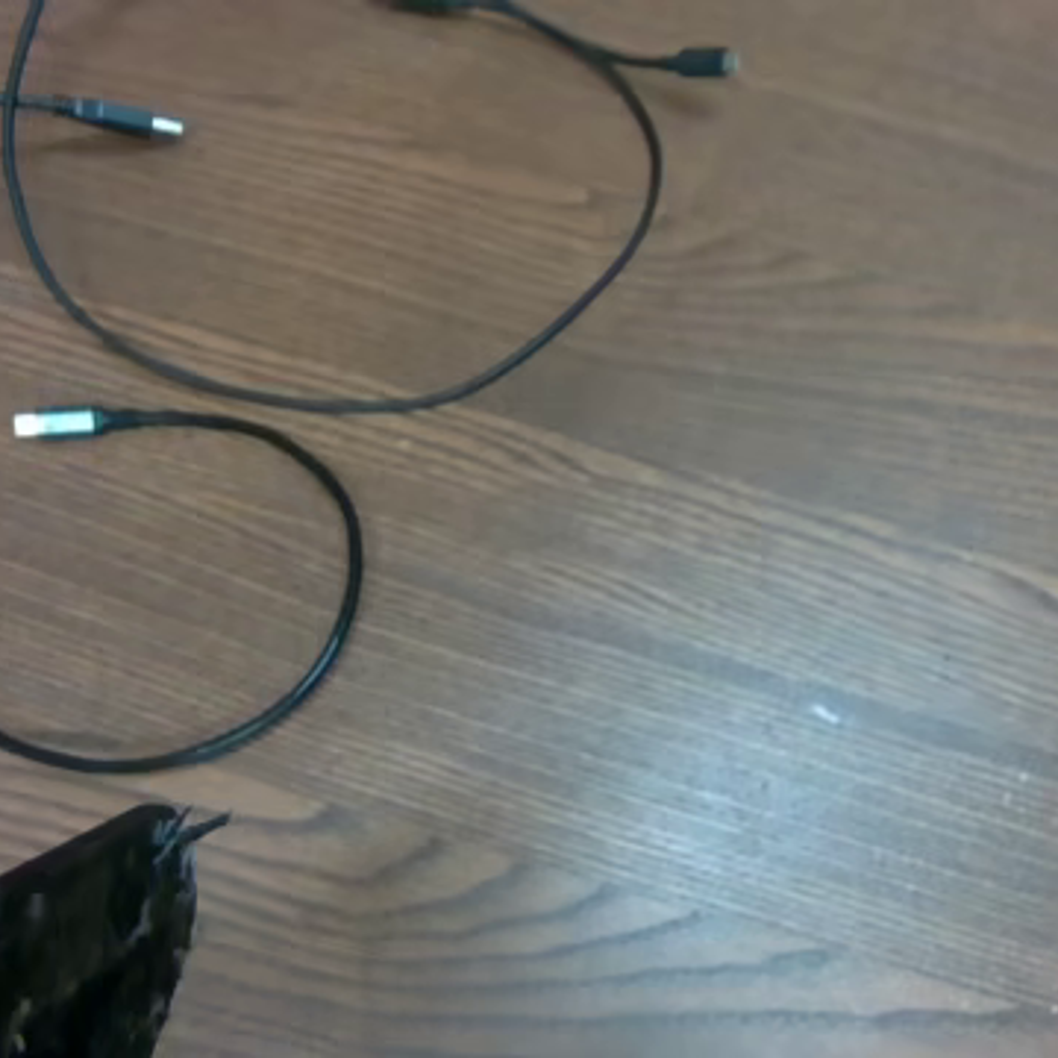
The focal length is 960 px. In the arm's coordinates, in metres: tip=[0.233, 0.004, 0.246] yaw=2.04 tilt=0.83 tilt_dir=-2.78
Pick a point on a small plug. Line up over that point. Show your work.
Small plug: at (57, 424)
Spot straight below the gripper: (578, 892)
Gap right in the image ≈ -0.205 m
Gap up in the image ≈ 0.166 m
Image right, in the arm's axes = (cos(yaw), sin(yaw)) = (cos(2.04), sin(2.04)) = (-0.452, 0.892)
Image up, in the arm's axes = (-sin(yaw), cos(yaw)) = (-0.892, -0.452)
Move = gap right * image right + gap up * image up = -0.205 * (-0.452, 0.892) + 0.166 * (-0.892, -0.452) = (-0.055, -0.258) m
Goal = tip + move = (0.233, 0.004) + (-0.055, -0.258) = (0.178, -0.254) m
Distance to move = sqrt((-0.055)^2 + (-0.258)^2) = 0.264 m
Lined up already (within 0.02 m)? 0.264 >= 0.02, so no
